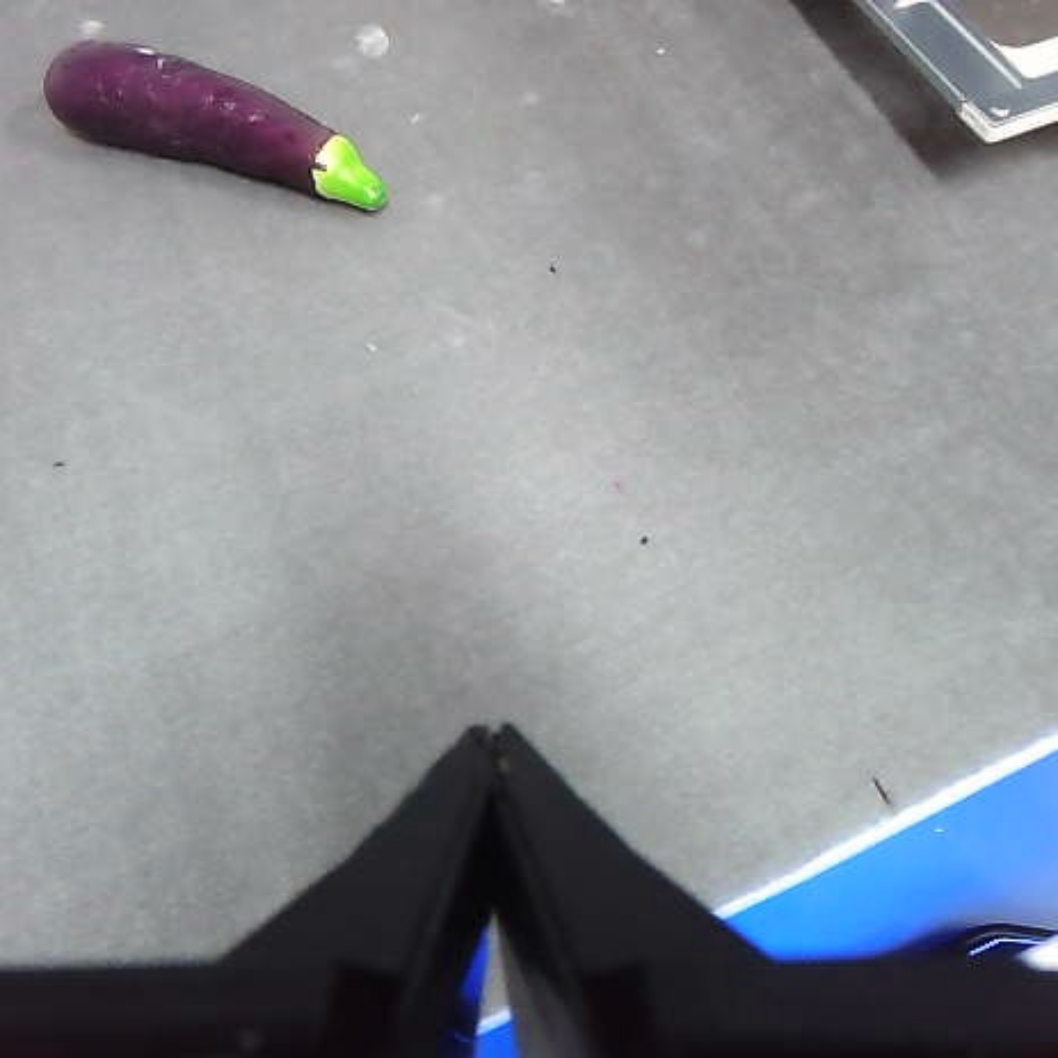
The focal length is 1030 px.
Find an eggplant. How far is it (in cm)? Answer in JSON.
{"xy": [211, 117], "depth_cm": 44.8}
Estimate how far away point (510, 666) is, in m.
0.359
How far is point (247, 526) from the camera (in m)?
0.391
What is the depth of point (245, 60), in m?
0.509
